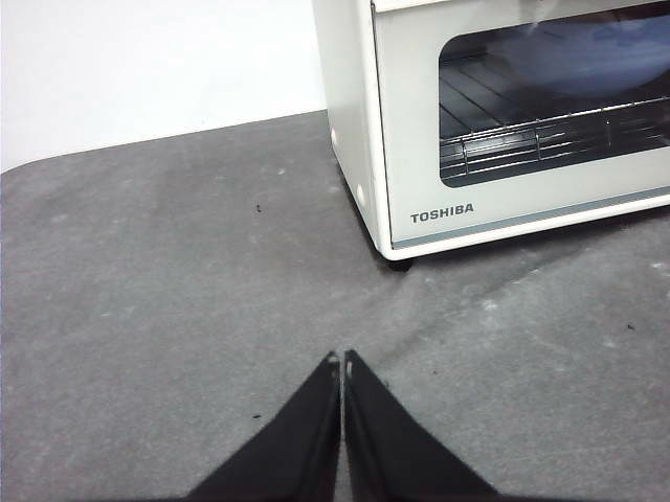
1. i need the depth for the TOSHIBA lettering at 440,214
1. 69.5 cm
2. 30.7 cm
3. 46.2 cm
2. 30.7 cm
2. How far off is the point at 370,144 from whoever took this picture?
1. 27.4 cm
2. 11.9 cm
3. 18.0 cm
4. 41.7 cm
1. 27.4 cm
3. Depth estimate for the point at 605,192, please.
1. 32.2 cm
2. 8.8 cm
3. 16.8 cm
1. 32.2 cm
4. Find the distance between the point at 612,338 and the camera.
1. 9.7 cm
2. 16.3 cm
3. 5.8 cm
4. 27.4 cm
4. 27.4 cm
